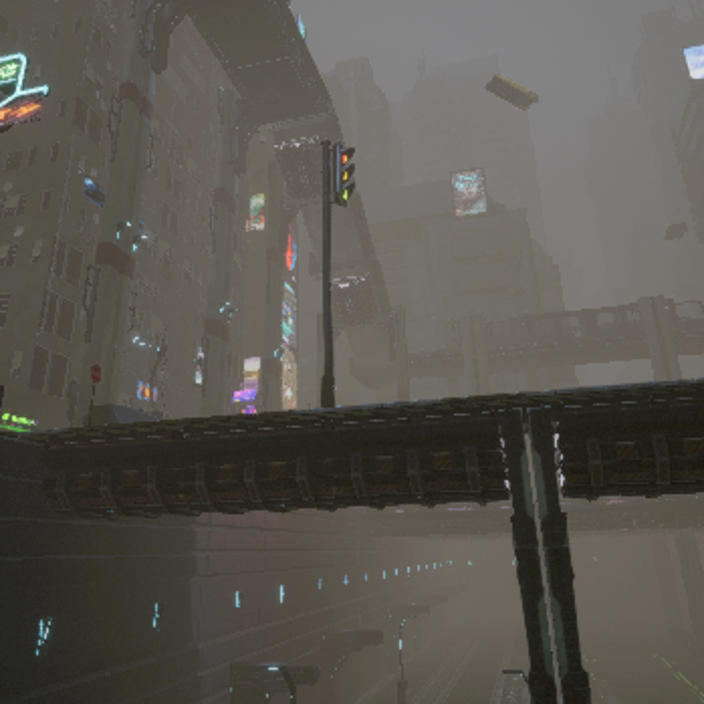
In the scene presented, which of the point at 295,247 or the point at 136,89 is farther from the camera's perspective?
the point at 295,247

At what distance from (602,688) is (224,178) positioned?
44580 millimetres

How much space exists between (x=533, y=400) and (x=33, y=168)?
3131 cm

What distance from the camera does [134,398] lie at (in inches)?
1655

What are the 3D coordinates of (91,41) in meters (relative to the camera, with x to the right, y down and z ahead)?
(-15.69, -18.86, 37.11)

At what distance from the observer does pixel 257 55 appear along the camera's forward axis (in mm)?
38978

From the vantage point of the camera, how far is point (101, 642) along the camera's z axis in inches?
791

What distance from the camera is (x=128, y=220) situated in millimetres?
30370

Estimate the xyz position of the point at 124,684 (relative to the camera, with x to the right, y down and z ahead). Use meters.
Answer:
(-6.91, 9.92, 20.67)

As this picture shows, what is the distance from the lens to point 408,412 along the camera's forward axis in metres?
15.8

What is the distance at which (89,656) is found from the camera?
64.1ft

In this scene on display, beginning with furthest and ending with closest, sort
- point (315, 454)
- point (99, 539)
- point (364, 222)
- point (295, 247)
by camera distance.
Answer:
point (295, 247) > point (364, 222) > point (99, 539) > point (315, 454)

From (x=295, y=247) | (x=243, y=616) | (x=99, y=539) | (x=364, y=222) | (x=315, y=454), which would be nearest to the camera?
(x=315, y=454)

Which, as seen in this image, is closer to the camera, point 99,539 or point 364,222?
point 99,539

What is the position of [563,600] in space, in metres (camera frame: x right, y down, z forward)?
(4.42, 5.07, 14.09)

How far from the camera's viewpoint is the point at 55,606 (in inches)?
718

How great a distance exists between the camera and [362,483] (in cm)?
1545

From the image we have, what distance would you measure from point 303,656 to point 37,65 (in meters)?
36.9

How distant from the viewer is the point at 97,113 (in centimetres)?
3744

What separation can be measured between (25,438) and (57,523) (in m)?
2.48

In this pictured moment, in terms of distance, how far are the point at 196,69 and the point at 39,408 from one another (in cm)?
3494

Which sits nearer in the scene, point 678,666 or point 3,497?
point 3,497

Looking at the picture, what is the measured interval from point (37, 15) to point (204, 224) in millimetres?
19957
